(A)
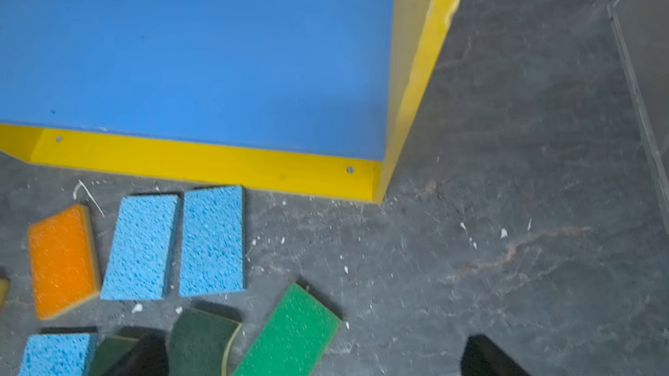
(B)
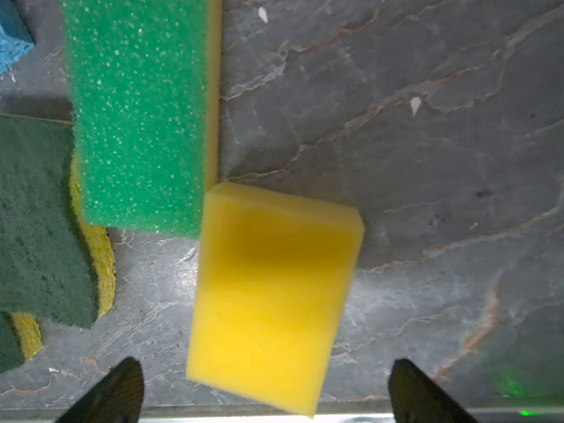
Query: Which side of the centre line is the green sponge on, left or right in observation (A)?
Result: Left
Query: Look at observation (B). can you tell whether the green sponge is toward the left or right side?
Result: Left
